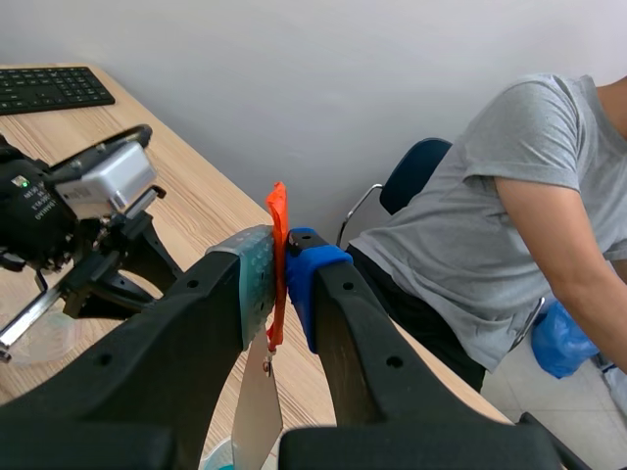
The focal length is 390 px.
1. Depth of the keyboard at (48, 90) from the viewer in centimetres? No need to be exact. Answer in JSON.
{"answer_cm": 66}
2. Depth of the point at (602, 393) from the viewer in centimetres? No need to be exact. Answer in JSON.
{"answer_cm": 172}
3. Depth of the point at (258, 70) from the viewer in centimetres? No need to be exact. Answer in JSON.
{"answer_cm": 84}
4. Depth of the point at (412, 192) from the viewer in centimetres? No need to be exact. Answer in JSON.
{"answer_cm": 96}
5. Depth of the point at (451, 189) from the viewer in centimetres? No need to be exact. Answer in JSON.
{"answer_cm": 75}
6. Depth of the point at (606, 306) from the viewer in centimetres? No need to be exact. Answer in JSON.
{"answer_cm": 53}
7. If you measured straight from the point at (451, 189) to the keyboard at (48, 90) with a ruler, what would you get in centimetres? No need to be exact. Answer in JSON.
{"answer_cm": 75}
